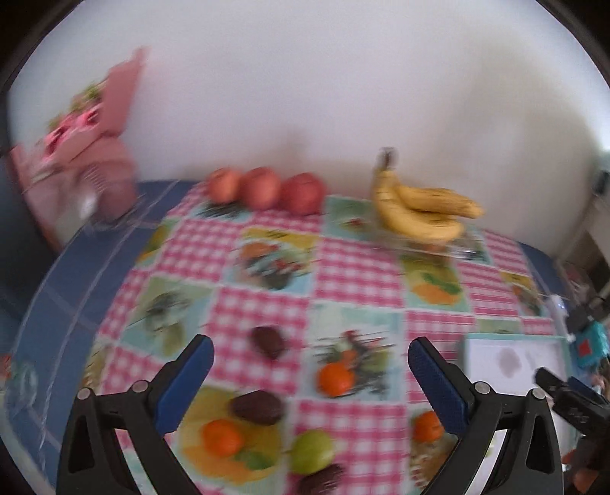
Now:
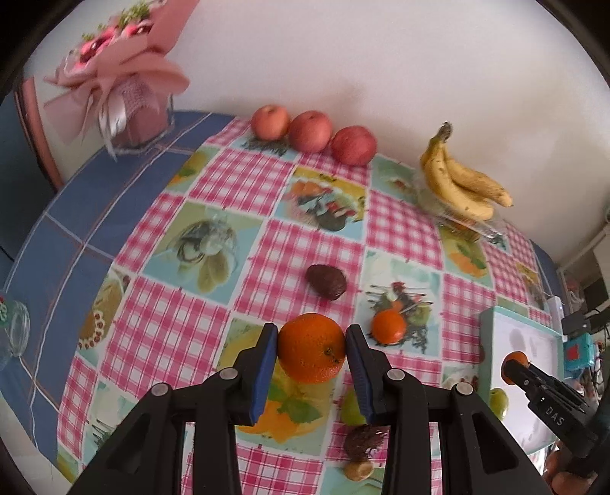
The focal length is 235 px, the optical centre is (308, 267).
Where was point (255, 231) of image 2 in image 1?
[207, 299]
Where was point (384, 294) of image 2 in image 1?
[333, 346]
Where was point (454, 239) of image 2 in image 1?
[419, 269]
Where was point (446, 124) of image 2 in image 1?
[387, 149]
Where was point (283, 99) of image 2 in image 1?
[235, 158]
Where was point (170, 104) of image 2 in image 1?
[139, 177]
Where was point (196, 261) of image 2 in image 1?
[160, 331]
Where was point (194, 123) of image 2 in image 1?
[161, 194]
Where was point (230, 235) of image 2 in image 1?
[186, 305]
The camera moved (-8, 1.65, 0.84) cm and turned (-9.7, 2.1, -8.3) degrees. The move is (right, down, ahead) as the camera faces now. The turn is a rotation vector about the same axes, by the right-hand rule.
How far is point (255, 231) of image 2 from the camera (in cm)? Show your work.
In image 1: (207, 299)
Lens distortion: too large to triangulate
Depth ≈ 27.5 cm
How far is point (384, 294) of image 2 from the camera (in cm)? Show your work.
In image 1: (333, 346)
Lens distortion: small
Without the rotation = (333, 346) rotated by (9.7, -2.1, 8.3) degrees = (315, 306)
Disparity in x = 315 - 384 = -69 px
Pixels from centre = 315 - 308 = 7 px
Depth = (focal length · move right - pixels from centre · move ahead) / disparity = (235 · (-8) - 7 · 0.84) / (-69) = (-1880 - 5.88) / (-69) = -1885.88 / (-69) = 27.3 cm
